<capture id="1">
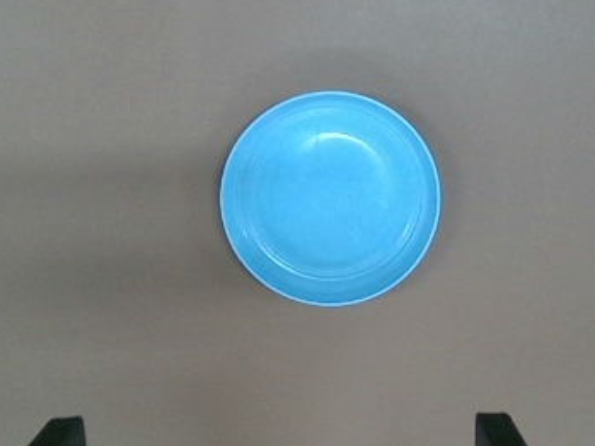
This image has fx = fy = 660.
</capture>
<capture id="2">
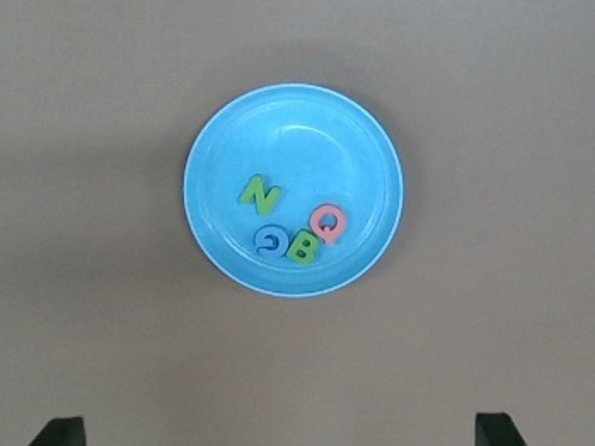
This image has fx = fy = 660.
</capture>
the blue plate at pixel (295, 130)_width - 20 centimetres.
